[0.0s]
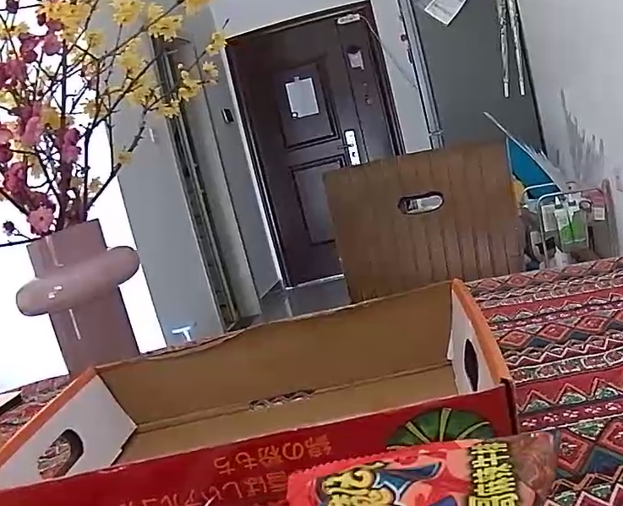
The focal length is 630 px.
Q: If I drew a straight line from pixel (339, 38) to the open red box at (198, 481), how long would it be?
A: 4.81m
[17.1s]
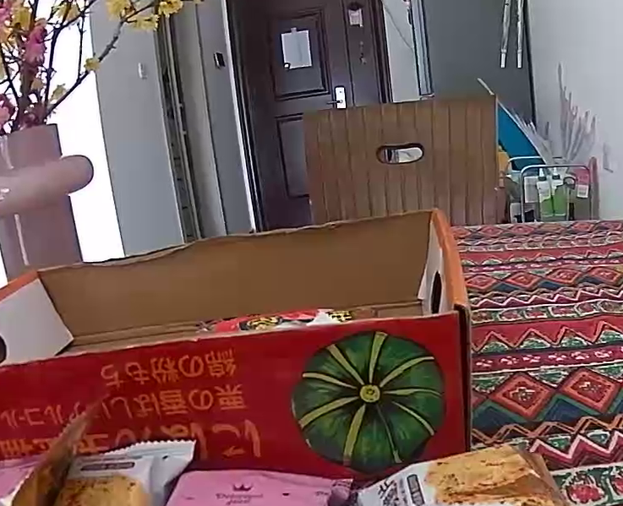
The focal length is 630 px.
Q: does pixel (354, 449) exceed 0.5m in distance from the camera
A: Nope
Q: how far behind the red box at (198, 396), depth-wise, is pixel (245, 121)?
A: 4.67m
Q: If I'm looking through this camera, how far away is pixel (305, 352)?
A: 0.23m
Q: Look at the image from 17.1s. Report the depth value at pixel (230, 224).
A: 4.21m
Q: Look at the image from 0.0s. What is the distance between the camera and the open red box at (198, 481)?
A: 0.29m
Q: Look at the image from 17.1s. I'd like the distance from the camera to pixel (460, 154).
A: 1.22m
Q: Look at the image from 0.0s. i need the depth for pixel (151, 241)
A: 3.14m
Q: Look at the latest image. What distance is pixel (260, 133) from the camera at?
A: 4.92m
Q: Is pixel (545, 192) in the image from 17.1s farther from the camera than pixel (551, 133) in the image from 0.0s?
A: Nope
